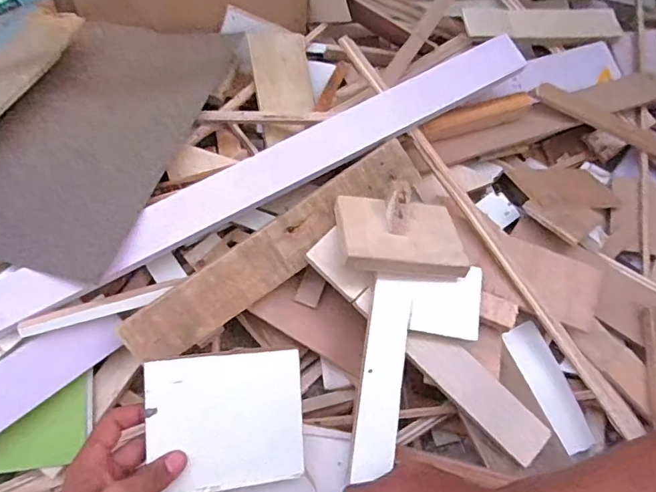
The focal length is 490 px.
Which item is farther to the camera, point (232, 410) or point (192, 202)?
point (192, 202)

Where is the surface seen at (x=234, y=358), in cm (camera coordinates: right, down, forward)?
(-8.0, 9.6, 40.9)

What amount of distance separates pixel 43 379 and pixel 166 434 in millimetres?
216

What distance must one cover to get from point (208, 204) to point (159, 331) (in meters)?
0.145

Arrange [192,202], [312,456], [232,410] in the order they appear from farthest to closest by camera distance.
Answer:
[192,202] → [312,456] → [232,410]

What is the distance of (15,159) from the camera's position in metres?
0.565

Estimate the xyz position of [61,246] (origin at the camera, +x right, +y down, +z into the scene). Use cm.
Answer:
(-28.0, 0.0, 50.2)

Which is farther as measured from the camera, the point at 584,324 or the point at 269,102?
the point at 269,102

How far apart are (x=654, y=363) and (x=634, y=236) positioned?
17.1 cm

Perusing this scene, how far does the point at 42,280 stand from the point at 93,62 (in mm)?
299

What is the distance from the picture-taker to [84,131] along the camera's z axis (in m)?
0.579

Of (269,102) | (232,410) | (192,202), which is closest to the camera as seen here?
(232,410)

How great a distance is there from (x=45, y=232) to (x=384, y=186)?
0.371 meters

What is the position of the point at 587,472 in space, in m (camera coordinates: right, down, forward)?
(0.173, 0.151, 0.329)

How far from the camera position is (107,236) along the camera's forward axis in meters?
0.505

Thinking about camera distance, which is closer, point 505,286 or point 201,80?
point 505,286

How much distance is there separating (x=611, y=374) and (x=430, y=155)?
31.9cm

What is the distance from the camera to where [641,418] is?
54.2 cm

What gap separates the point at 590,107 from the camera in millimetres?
655

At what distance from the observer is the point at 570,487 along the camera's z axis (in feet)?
1.091

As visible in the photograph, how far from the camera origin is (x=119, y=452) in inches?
15.26

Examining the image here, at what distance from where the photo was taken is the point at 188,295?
0.498 m

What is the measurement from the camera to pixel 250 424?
1.329 ft
